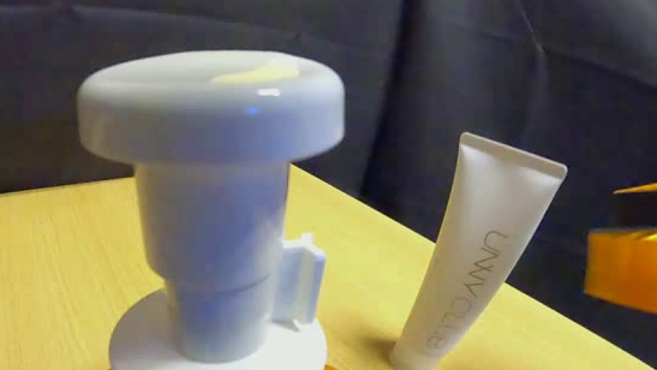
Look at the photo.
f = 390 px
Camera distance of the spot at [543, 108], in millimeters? 614
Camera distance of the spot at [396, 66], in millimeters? 660
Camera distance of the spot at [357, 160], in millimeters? 674
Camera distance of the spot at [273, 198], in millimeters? 64
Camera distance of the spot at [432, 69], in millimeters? 643
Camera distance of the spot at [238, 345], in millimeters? 74
